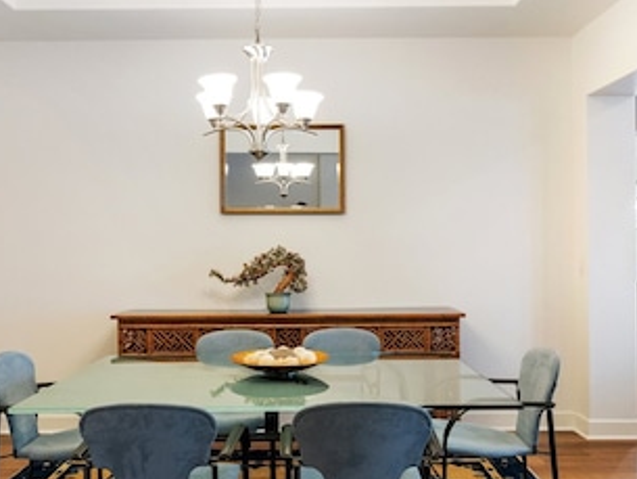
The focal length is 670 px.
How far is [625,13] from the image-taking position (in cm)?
388

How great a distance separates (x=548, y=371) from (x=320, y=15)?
8.26 ft

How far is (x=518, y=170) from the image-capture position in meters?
4.66

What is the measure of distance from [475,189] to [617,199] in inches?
35.9

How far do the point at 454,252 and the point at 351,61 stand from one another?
150 centimetres

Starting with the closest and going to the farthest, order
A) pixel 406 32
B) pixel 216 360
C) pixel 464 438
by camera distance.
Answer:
pixel 464 438 → pixel 216 360 → pixel 406 32

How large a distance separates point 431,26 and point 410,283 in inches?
67.6

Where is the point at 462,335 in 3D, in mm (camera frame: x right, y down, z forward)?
(991, 662, 4606)

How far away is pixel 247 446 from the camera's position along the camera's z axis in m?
2.64

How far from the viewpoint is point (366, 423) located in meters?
2.08

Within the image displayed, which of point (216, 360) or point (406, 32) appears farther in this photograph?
point (406, 32)

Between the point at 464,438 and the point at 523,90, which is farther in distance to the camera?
the point at 523,90

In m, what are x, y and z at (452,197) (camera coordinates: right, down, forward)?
(0.93, -0.29, 4.64)

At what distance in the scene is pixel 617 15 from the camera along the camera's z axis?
399cm

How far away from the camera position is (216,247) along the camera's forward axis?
15.1 ft

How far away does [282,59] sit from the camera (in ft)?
15.1

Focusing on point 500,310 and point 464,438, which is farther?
point 500,310

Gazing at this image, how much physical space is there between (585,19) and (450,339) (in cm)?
222

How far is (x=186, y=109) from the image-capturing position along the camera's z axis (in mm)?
4586

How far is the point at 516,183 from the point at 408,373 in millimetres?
2144

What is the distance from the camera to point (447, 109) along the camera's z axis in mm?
4644

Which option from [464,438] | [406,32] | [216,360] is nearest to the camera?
[464,438]

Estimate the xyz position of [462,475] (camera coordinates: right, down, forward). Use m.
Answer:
(0.82, 1.34, 3.79)
